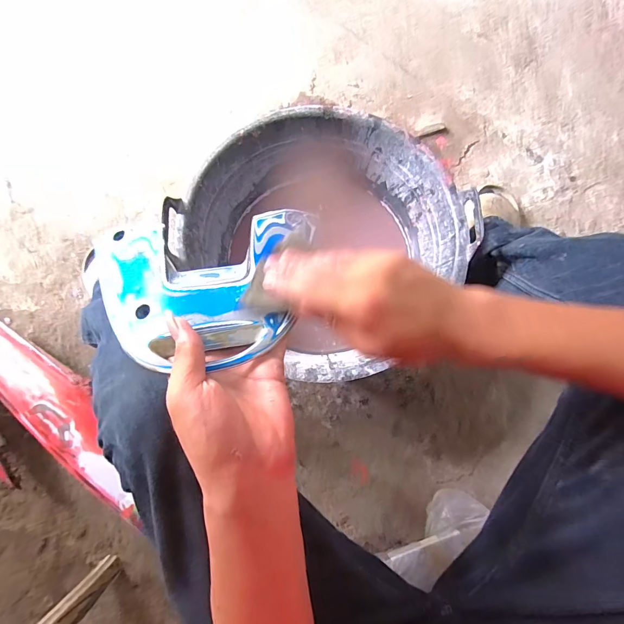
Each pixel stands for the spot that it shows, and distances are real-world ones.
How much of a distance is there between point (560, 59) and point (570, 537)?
111.5cm

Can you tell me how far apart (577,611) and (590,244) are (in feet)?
1.184

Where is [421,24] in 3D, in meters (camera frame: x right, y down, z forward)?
(0.294, -0.770, 0.948)

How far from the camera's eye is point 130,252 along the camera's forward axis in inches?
12.34

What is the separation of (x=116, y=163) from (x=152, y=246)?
2.213ft

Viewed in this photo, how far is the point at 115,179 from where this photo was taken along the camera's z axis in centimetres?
81.2

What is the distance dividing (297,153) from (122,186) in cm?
42.6

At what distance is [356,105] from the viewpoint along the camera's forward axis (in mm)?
878

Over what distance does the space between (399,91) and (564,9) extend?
533 millimetres

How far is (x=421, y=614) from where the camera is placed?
0.332 meters

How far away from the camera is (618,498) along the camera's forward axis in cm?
28.8

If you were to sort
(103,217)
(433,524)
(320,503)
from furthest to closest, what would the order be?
(103,217)
(320,503)
(433,524)

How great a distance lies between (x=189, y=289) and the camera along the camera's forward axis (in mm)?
286

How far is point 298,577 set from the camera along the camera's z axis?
24.3cm

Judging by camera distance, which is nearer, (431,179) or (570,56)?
(431,179)

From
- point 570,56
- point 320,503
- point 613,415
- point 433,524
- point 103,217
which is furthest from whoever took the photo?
point 570,56

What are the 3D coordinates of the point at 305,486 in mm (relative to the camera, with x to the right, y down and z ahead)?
(-11, 319, 646)

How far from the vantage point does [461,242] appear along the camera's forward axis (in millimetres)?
566

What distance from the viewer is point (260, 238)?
324 millimetres

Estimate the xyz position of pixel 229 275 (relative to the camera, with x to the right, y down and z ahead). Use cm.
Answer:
(-7.0, -3.1, 30.0)

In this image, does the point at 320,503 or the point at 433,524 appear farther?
the point at 320,503

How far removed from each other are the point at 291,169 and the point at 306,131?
3.01 inches

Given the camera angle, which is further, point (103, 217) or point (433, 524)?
point (103, 217)
